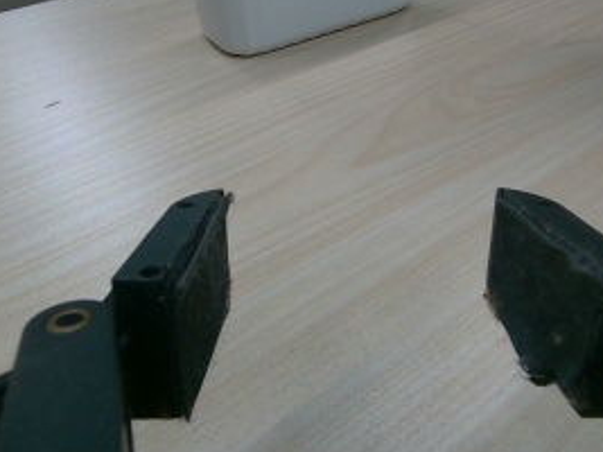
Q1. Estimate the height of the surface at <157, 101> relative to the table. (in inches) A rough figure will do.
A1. 0in

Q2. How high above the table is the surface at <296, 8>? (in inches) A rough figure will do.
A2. 1in

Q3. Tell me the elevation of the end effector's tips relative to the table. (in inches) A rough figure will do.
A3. 2in

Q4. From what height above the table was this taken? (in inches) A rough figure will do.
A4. 5in

